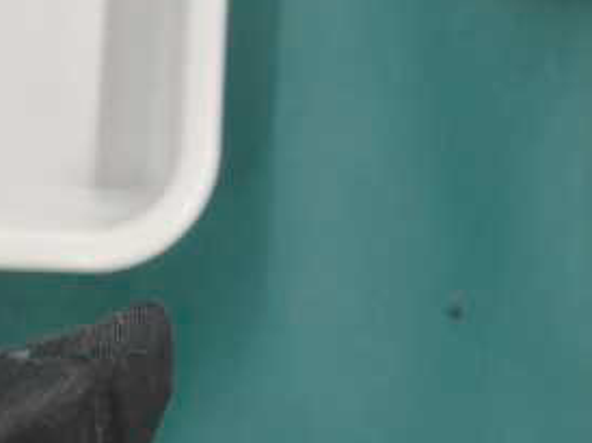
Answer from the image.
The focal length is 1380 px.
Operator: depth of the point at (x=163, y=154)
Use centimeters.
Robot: Its depth is about 38.2 centimeters.
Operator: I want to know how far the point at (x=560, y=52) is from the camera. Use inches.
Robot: About 15.5 inches from the camera.
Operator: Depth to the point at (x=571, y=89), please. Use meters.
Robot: It's about 0.392 meters away.
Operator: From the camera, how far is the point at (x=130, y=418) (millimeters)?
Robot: About 154 millimeters.
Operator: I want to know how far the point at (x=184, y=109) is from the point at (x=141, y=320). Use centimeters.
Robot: Somewhere around 20.8 centimeters.
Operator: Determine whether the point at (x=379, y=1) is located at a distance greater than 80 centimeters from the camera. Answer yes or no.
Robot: No
